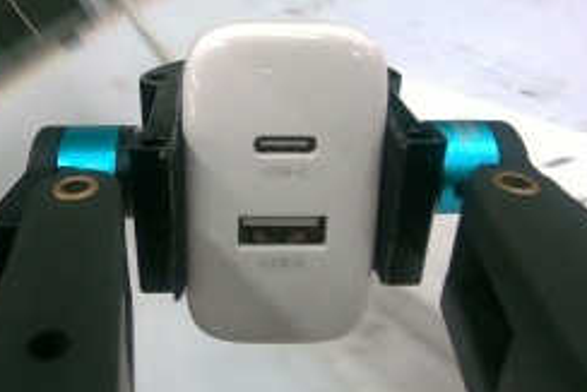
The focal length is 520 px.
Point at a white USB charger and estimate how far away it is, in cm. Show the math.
Position in the image: (285, 179)
Edge pixels: (188, 183), (378, 183)
Apparent size = 378 - 188 = 190 px
Physical size ~ 3.4 cm
Depth = focal length * physical size / apparent size = 520 * 3.4 / 190 = 9.3 cm
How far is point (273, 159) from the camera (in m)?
0.091
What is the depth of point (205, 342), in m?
0.211
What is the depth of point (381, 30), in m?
0.324
